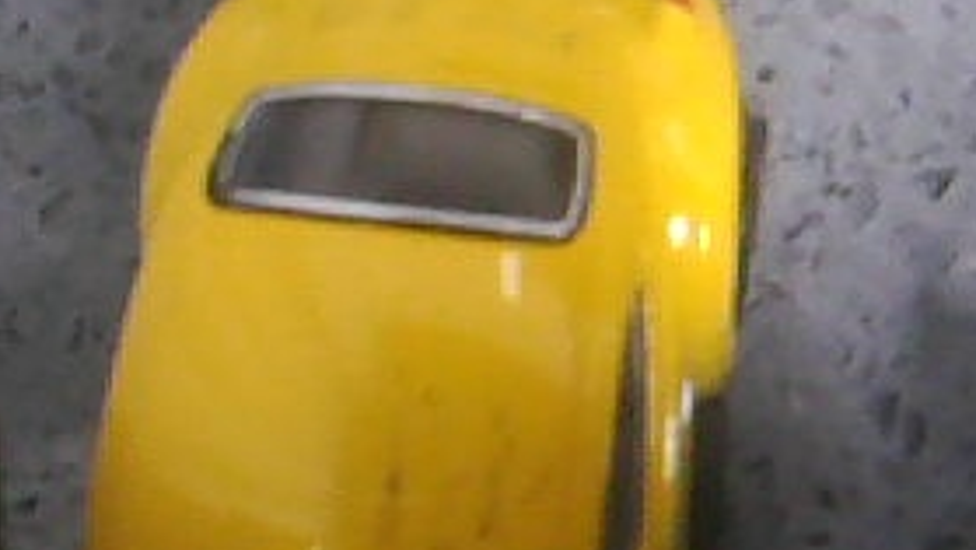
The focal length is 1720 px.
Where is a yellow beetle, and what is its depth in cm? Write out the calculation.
Pixel: (428, 338)
Edge pixels: (107, 418), (692, 470)
Size in the image = √((692 − 107)² + (470 − 418)²) = 587 px
Real size ≈ 3.9 cm
Depth = focal length × real size ÷ size in the image = 1720 × 3.9 ÷ 587 = 11.4 cm
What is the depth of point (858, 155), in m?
0.139
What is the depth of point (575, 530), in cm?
10.5
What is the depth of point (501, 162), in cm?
11.3
